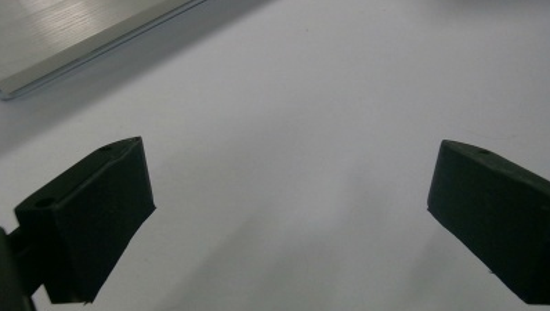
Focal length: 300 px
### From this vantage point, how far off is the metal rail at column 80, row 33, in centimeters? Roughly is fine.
21 cm

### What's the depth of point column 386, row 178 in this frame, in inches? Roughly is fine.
6 in

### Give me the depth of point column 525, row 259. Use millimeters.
66 mm

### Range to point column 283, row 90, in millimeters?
188 mm

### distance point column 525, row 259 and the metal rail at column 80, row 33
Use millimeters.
262 mm

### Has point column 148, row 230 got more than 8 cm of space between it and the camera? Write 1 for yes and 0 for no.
1

